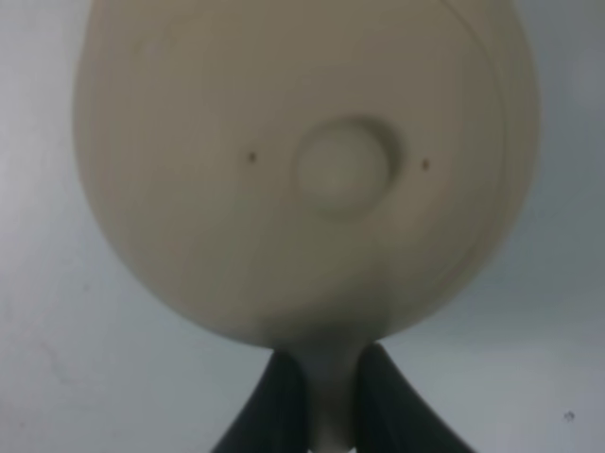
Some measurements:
Prompt: What depth would a depth sensor at the camera report for pixel <65, 378>?
Options: 5.0 cm | 9.4 cm | 17.9 cm
Response: 17.9 cm

Prompt: How far is pixel <112, 271> from where the picture was taken?
Options: 8.4 cm | 4.0 cm | 17.3 cm
Response: 17.3 cm

Prompt: Depth to pixel <453, 307>, please.
Options: 18.5 cm | 11.8 cm
Response: 18.5 cm

Prompt: Depth estimate for pixel <520, 205>, please.
Options: 17.8 cm | 4.5 cm | 8.9 cm | 2.2 cm
Response: 17.8 cm

Prompt: 31 cm — is pixel <25, 401> closer than that to the camera?
Options: Yes | No
Response: Yes

Prompt: So how far away from us is pixel <548, 411> in this picture?
Options: 19.5 cm | 13.0 cm | 29.2 cm
Response: 19.5 cm

Prompt: How far into the scene is pixel <495, 260>, counting from the camera?
Options: 18.2 cm | 25.5 cm
Response: 18.2 cm

